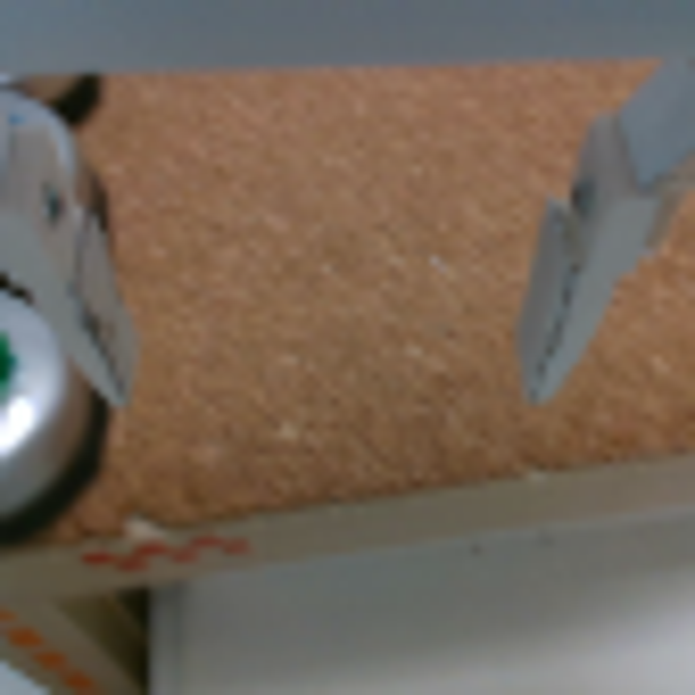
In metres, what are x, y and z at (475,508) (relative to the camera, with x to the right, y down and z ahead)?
(0.036, 0.049, 0.264)

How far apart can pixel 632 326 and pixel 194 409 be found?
0.141 meters

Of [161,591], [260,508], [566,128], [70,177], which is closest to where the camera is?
[260,508]

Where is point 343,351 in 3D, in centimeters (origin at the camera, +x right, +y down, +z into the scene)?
(-0.4, 0.1, 28.0)

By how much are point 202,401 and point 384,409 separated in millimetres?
57

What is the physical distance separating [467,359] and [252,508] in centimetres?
8.2

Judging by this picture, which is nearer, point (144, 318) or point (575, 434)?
point (575, 434)

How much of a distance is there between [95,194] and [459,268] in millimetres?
131

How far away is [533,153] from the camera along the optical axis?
32.2 cm

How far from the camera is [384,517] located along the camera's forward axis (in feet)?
0.859

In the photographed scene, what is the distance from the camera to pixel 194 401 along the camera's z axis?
0.895 feet

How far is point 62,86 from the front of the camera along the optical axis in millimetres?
321

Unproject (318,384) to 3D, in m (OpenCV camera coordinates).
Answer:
(-0.012, 0.011, 0.274)

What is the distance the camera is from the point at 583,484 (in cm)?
26.1

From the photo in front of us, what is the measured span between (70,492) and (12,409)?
0.034 meters

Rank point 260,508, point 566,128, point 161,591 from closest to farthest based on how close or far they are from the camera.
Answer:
1. point 260,508
2. point 566,128
3. point 161,591

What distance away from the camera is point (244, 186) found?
0.322 m

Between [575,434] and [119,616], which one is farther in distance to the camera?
[119,616]

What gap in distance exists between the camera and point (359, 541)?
0.891ft

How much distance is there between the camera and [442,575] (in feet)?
1.168

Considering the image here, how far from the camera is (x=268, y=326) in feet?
0.941

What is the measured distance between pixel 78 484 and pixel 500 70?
22.5cm

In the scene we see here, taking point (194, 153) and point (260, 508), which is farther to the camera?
point (194, 153)
